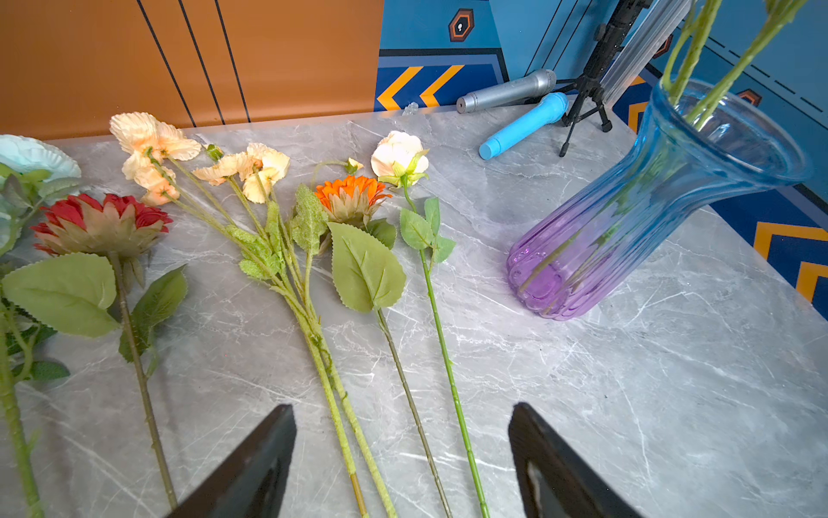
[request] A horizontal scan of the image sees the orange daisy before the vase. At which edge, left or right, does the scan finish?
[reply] right
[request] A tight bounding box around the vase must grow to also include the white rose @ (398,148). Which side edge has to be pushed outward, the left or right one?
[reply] left
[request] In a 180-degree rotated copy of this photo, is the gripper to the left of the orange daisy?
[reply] yes
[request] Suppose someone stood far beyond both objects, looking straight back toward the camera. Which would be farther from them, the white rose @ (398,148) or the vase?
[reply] the vase
